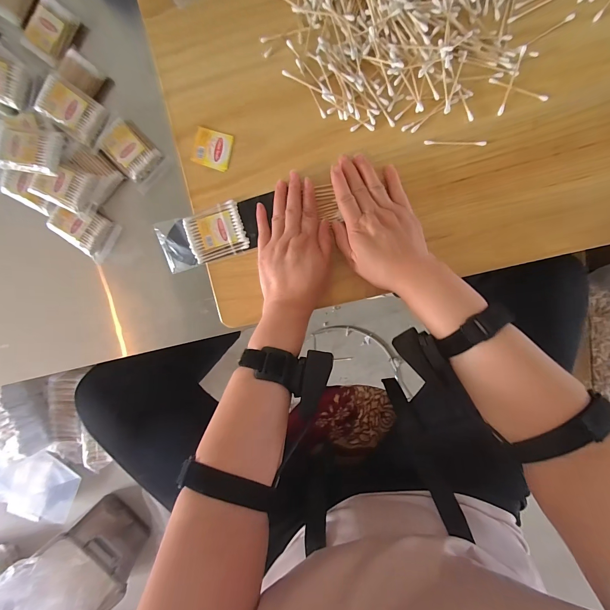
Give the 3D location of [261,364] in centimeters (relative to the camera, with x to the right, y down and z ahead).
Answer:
(-4.6, 6.3, 32.1)

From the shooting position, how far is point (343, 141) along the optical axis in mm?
376

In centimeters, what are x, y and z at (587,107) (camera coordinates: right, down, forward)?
(33.5, -23.4, 36.3)

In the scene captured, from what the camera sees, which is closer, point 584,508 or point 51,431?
point 584,508

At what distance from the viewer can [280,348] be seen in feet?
1.092

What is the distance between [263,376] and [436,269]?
216 mm

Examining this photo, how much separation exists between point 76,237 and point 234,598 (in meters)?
0.469

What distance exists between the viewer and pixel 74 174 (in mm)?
420

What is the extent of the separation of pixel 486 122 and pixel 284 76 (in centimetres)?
24.7

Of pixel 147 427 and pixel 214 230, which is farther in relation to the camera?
pixel 147 427

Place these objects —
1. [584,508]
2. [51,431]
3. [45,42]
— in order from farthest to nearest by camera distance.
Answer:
[51,431], [45,42], [584,508]

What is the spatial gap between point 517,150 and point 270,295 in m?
0.346

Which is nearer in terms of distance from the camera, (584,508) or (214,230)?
(584,508)

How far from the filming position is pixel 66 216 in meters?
0.434

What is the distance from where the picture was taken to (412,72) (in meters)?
0.355

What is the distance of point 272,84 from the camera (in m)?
0.371

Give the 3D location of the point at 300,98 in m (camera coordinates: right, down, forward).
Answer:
(-0.005, -0.251, 0.372)

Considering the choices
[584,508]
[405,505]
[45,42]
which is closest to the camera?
[584,508]

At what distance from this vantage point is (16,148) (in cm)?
40.0

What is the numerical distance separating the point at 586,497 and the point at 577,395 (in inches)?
3.14

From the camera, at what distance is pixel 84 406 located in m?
0.464

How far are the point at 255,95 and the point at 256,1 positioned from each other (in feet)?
0.331

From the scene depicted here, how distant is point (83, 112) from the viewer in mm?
407
